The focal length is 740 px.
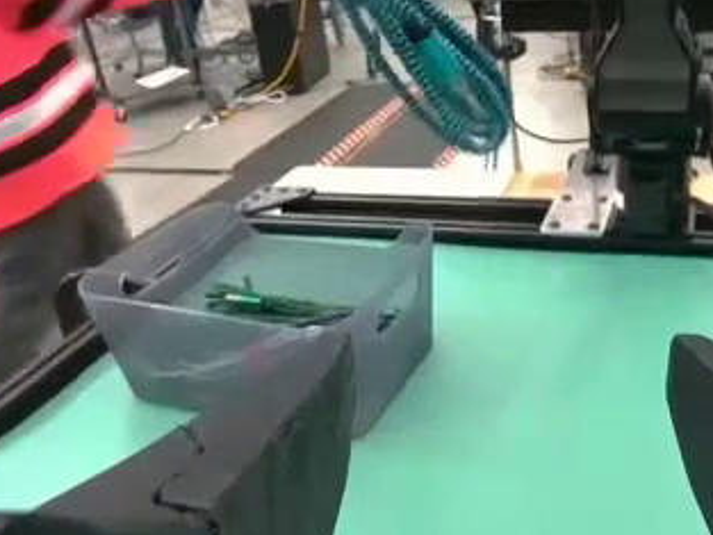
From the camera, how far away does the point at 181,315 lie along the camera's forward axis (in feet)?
1.426

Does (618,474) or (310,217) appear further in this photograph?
(310,217)

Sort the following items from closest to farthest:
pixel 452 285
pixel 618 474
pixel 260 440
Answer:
1. pixel 260 440
2. pixel 618 474
3. pixel 452 285

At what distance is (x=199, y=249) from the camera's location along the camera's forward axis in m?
0.576

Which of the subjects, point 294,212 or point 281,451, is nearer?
point 281,451

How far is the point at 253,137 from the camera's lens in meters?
3.724

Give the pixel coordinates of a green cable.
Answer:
(267, 301)

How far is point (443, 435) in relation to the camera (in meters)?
0.415

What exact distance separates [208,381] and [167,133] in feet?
12.330

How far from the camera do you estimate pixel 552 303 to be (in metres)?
0.513

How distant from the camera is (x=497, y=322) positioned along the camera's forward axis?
50.4 centimetres

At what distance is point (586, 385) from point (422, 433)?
10.2 cm

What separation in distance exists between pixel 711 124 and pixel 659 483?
0.266 meters

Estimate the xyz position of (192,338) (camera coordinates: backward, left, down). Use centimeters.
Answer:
(-44.1, 9.2, 4.0)

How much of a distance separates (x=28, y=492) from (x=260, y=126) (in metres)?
3.543

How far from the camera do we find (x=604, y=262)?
21.62 inches

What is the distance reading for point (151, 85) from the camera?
4.368 metres

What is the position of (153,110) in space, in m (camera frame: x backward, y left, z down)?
(-4.404, 1.156, -0.915)
